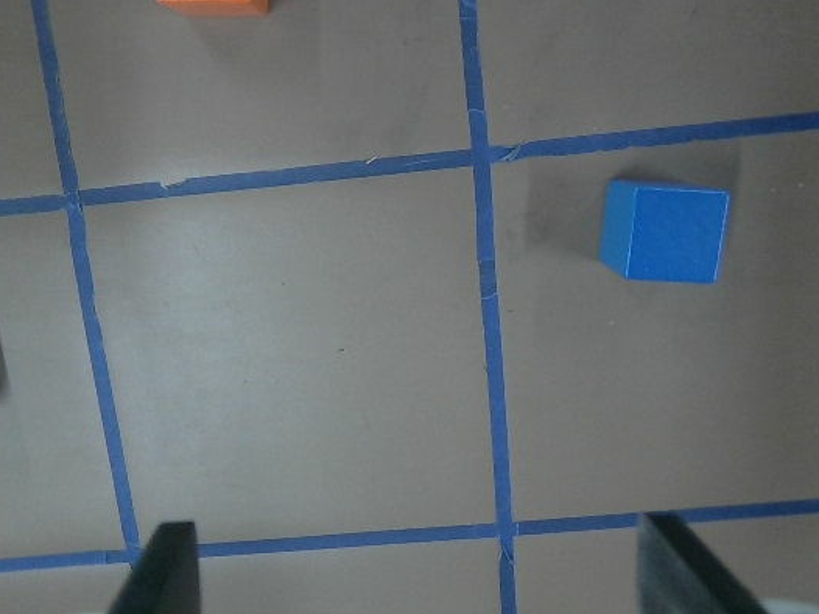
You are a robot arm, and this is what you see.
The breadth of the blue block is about 6.4 cm.
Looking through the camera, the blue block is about 37.4 cm away.
